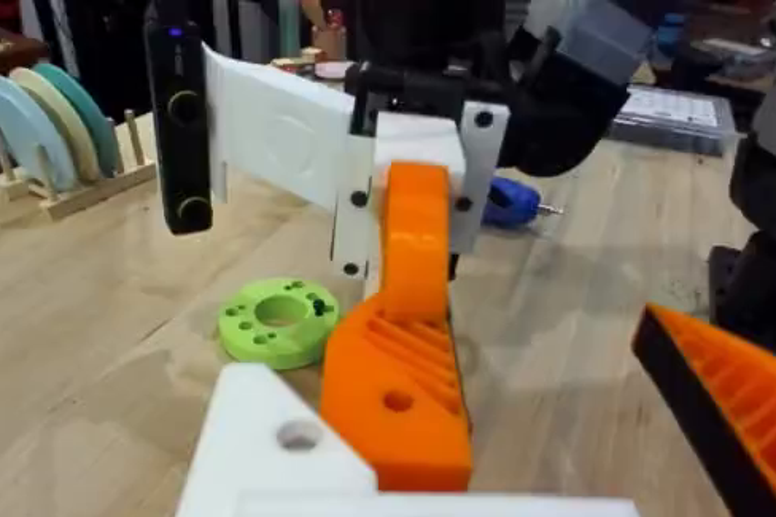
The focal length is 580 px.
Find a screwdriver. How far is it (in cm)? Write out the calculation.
Position in the image: (514, 207)
Edge pixels: (519, 226), (530, 187)
Size in the image = √((530 − 519)² + (226 − 187)²) = 41 px
True size ≈ 3.9 cm
Depth = focal length × true size ÷ size in the image = 580 × 3.9 ÷ 41 = 55.2 cm
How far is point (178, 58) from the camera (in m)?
0.302
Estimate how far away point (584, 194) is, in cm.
65.2
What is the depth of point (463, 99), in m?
0.246
